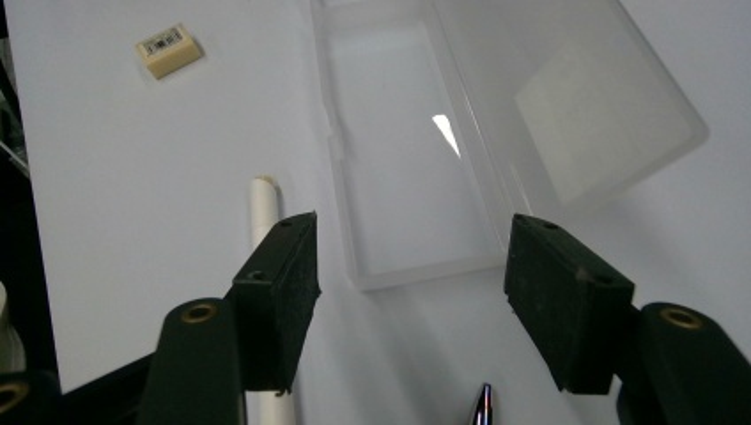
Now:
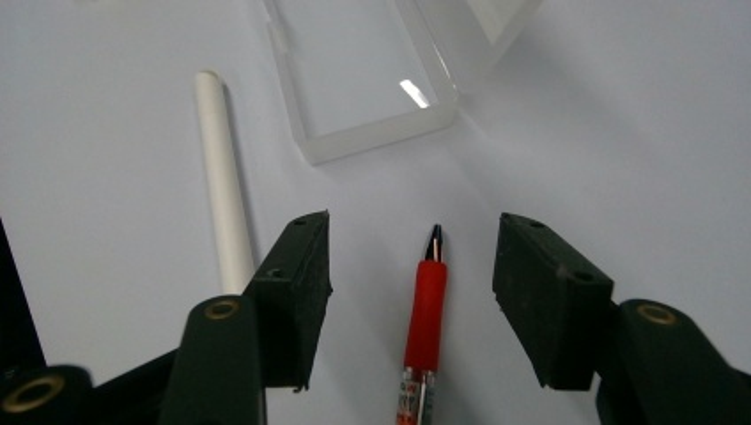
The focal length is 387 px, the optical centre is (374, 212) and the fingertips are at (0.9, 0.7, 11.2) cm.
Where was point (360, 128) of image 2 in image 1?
[414, 268]
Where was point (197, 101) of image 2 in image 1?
[250, 211]
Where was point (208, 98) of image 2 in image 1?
[262, 208]
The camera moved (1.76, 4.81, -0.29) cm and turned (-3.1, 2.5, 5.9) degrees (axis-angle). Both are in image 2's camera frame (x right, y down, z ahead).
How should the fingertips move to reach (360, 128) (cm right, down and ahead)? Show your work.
Match in image 1: (414, 268)
Lens distortion: small
Without the rotation = (414, 268) rotated by (3.1, -2.5, -5.9) degrees = (401, 243)
Disparity in y = 243 - 128 = 115 px
Pixels from centre = 243 - 212 = 31 px
Depth = (focal length * move down - pixels from centre * move ahead) / disparity = (387 * 4.81 - 31 * (-0.29)) / 115 = (1861.47 - (-8.99)) / 115 = 1870.46 / 115 = 16.3 cm
Right of the camera = (x - centre x) * depth / focal length = (360 - 374) * 16.3 / 387 = -0.6 cm
Down from the camera = (y - centre y) * depth / focal length = (128 - 212) * 16.3 / 387 = -3.5 cm
Offset = (right, down, depth) - fingertips = (-0.6, -3.5, 16.3) - (0.9, 0.7, 11.2) = (-1.5, -4.2, 5.1) cm
Between the fingers? no
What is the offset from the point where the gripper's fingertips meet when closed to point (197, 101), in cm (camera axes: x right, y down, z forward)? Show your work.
Match in image 1: (250, 211)
Lens distortion: small
Without the rotation = (250, 211) rotated by (3.1, -2.5, -5.9) degrees = (231, 204)
Disparity in y = 204 - 101 = 103 px
Pixels from centre = 204 - 212 = -8 px
Depth = (focal length * move down - pixels from centre * move ahead) / disparity = (387 * 4.81 - (-8) * (-0.29)) / 103 = (1861.47 - 2.32) / 103 = 1859.15 / 103 = 18.1 cm
Right of the camera = (x - centre x) * depth / focal length = (197 - 374) * 18.1 / 387 = -8.3 cm
Down from the camera = (y - centre y) * depth / focal length = (101 - 212) * 18.1 / 387 = -5.2 cm
Offset = (right, down, depth) - fingertips = (-8.3, -5.2, 18.1) - (0.9, 0.7, 11.2) = (-9.2, -5.9, 6.9) cm
Between the fingers? no
